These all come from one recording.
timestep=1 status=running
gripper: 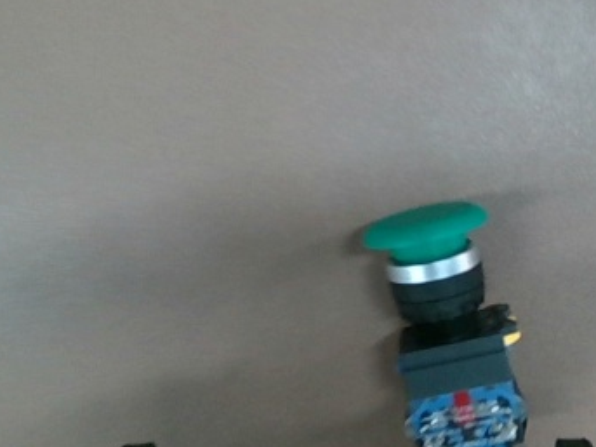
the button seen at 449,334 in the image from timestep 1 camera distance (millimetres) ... 194
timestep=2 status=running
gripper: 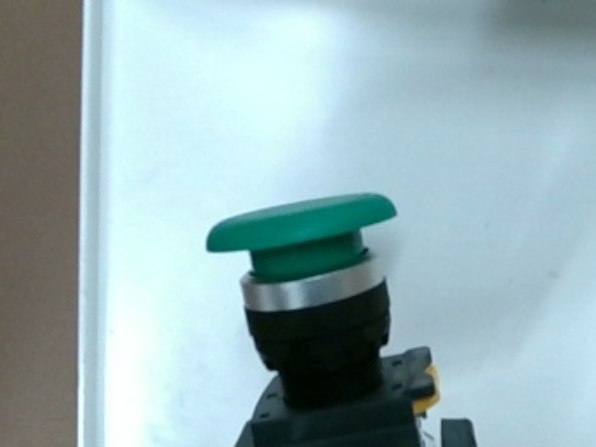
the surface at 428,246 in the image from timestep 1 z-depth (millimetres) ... 195
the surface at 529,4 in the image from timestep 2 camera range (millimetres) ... 217
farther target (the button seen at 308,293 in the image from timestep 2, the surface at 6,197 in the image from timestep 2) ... surface at 6,197 in the image from timestep 2
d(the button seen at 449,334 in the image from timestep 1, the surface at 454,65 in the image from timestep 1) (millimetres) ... 84
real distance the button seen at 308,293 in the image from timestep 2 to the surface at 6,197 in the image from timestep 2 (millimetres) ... 197
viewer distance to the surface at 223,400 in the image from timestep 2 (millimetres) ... 249
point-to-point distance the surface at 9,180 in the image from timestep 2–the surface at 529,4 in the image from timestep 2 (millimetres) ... 210
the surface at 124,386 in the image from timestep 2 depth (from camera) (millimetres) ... 251
